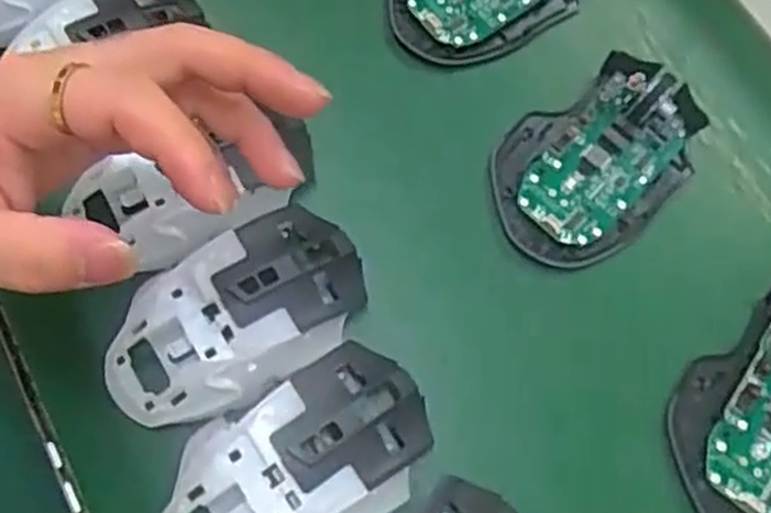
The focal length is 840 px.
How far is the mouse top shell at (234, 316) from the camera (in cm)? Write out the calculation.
Endpoints: (110, 397), (353, 245)
Physical size ≈ 12.1 cm
Size in pixels = sqrt((353 - 110)^2 + (397 - 245)^2) = 287 px
Depth = focal length * physical size / size in pixels = 840 * 12.1 / 287 = 35.4 cm
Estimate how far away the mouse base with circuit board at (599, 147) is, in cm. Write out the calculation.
Endpoints: (503, 234), (692, 94)
Physical size ≈ 11.3 cm
Size in pixels = sqrt((692 - 503)^2 + (234 - 94)^2) = 235 px
Depth = focal length * physical size / size in pixels = 840 * 11.3 / 235 = 40.4 cm
